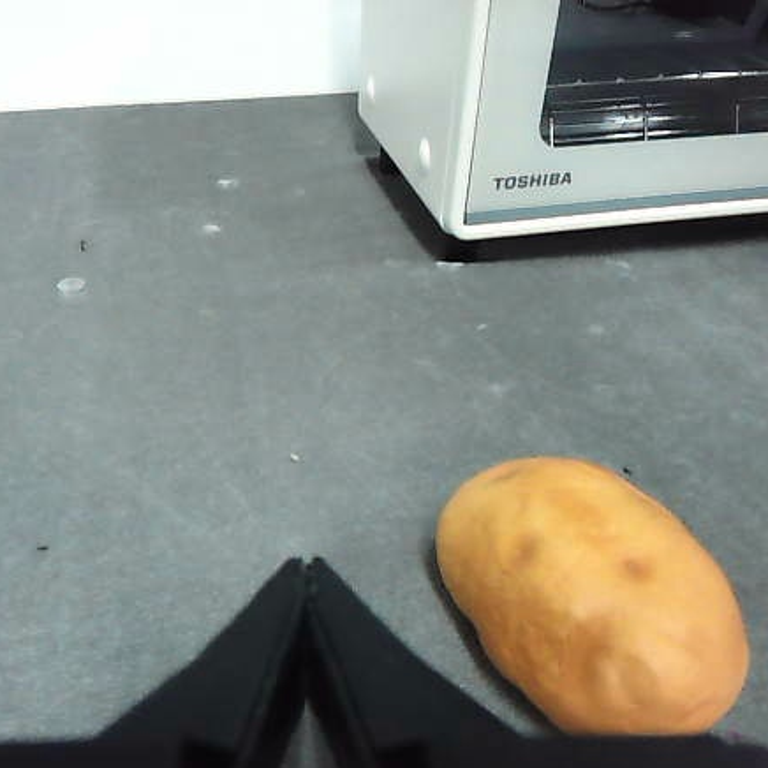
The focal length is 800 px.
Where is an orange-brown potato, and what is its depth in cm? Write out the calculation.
Pixel: (594, 594)
Endpoints: (472, 478), (716, 722)
Size in pixels = √((716 - 472)² + (722 - 478)²) = 345 px
True size ≈ 9.0 cm
Depth = focal length × true size / size in pixels = 800 × 9.0 / 345 = 20.9 cm
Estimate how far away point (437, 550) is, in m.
0.247
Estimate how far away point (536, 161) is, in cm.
39.4
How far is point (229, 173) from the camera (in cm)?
55.8
